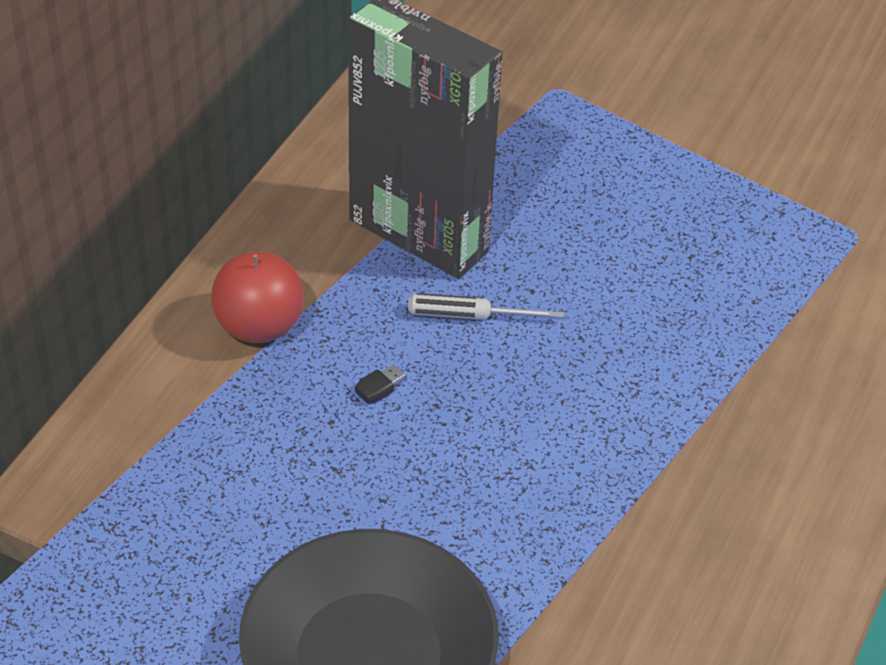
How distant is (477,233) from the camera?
1.289 m

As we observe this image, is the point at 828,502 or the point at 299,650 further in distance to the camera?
the point at 828,502

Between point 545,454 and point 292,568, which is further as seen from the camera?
point 545,454

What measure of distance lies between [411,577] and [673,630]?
157 mm

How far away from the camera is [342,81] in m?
1.444

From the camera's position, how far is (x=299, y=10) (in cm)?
200.9

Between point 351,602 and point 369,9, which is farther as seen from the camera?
point 369,9

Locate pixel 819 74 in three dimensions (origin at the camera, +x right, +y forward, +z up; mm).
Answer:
(293, 1468, 200)

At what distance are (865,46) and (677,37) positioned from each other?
0.488 ft

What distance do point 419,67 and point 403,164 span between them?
0.089 m

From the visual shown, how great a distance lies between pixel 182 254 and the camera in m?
1.955

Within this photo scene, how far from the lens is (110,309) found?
72.72 inches

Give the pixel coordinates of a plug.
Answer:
(379, 384)

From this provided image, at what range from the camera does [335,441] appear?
120.0 centimetres

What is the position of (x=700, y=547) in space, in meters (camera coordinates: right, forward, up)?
(0.157, 1.153, -0.131)

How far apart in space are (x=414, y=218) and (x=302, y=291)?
0.101 m

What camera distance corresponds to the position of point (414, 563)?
1117 millimetres

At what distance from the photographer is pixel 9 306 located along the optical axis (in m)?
1.664
